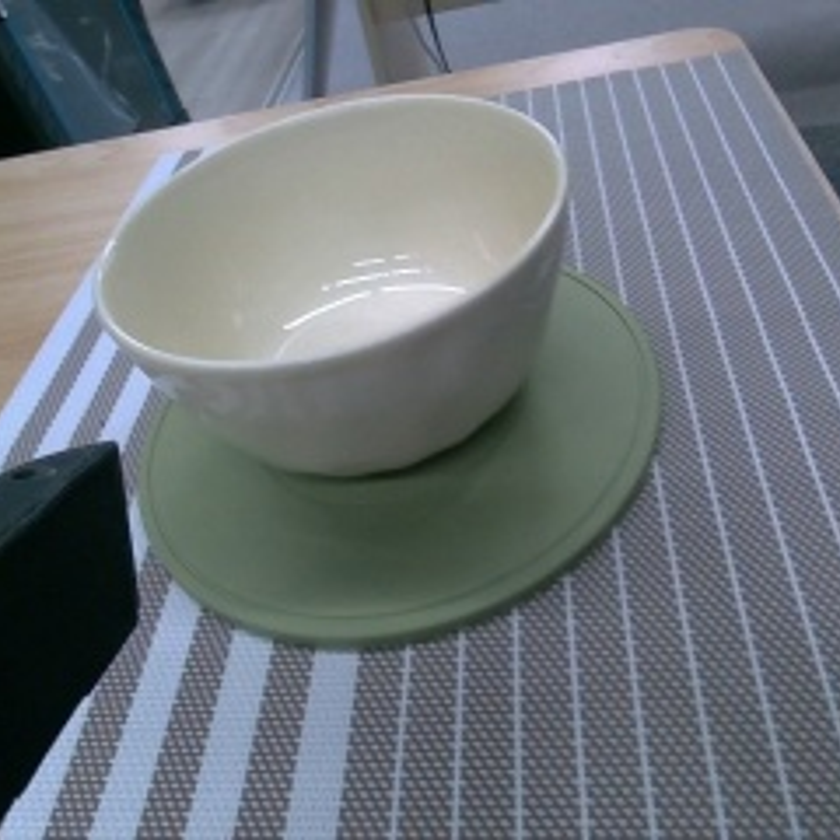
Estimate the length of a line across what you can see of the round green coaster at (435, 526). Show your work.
Actual size ≈ 14.1 cm
Opposite edges: (170, 565), (658, 401)
Size in the image = √((658 − 170)² + (565 − 401)²) = 515 px
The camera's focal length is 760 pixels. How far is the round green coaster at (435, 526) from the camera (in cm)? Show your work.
Distance from the camera = focal length × actual size / size in the image = 760 × 14.1 / 515 = 20.8 cm
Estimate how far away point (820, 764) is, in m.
0.146
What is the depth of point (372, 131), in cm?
23.3
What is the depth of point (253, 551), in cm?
20.5
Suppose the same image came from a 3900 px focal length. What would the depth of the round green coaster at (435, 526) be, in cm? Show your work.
Distance from the camera = focal length × actual size / size in the image = 3900 × 14.1 / 515 = 106.8 cm
